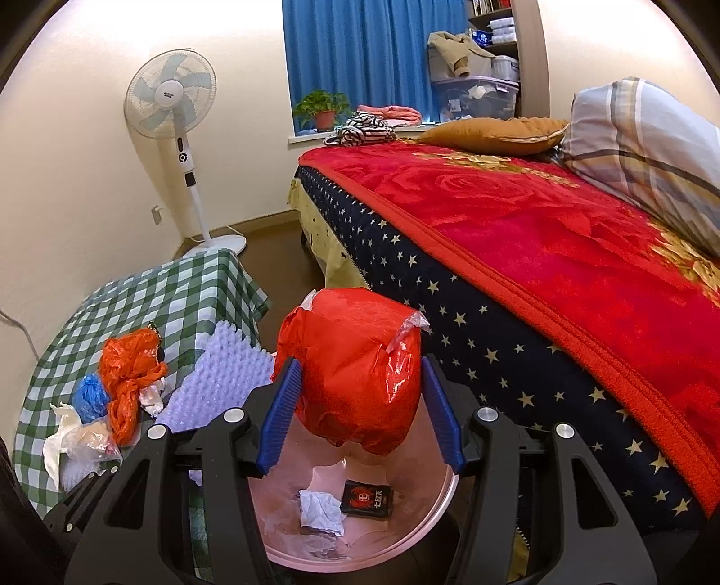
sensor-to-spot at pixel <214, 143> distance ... 1181 mm.
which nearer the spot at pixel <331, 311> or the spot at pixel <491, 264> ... The spot at pixel <331, 311>.
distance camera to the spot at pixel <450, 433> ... 71 mm.
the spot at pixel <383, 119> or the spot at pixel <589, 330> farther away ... The spot at pixel <383, 119>.
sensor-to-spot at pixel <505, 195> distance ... 296 mm.
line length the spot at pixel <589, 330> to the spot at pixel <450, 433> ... 124 mm.
